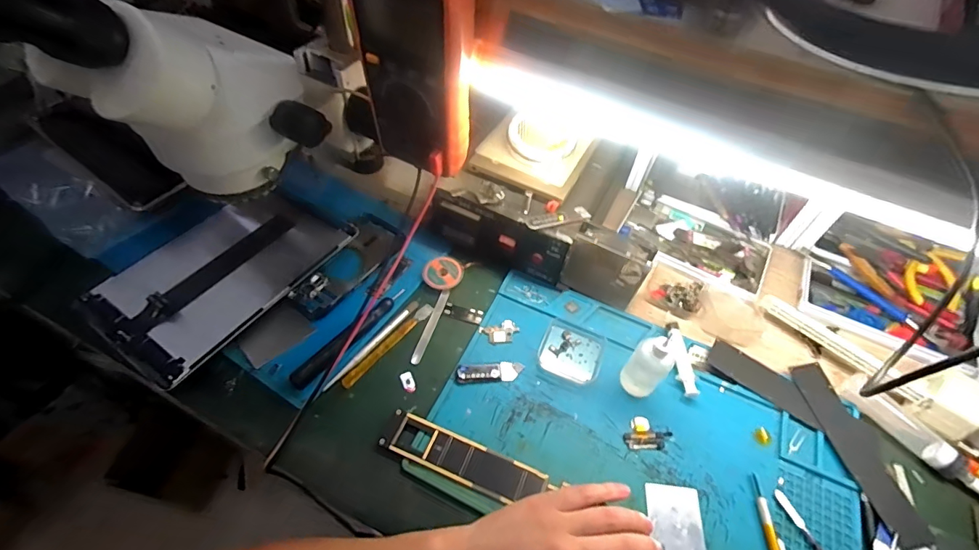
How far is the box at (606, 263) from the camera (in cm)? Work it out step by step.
Edge pixels: (569, 250), (643, 281)
Actual size parallel to the image plane ~ 8.6 cm
Size in the image = sqrt((643 - 569)**2 + (281 - 250)**2) = 80 px
Focal length ~ 450 px
Distance = focal length * actual size / size in the image = 450 * 8.6 / 80 = 48.4 cm
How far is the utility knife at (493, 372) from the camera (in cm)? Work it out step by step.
Edge pixels: (455, 372), (523, 370)
Actual size parallel to the image plane ~ 6.8 cm
Size in the image = sqrt((523 - 455)**2 + (372 - 370)**2) = 68 px
Distance = focal length * actual size / size in the image = 450 * 6.8 / 68 = 45.0 cm
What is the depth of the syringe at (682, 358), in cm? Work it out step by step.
Edge pixels: (674, 328), (691, 397)
Actual size parallel to the image plane ~ 7.4 cm
Size in the image = sqrt((691 - 674)**2 + (397 - 328)**2) = 71 px
Distance = focal length * actual size / size in the image = 450 * 7.4 / 71 = 46.9 cm
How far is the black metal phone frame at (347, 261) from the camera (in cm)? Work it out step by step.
Edge pixels: (391, 224), (306, 317)
Actual size parallel to the image plane ~ 14.5 cm
Size in the image = sqrt((391 - 306)**2 + (317 - 224)**2) = 126 px
Distance = focal length * actual size / size in the image = 450 * 14.5 / 126 = 51.8 cm
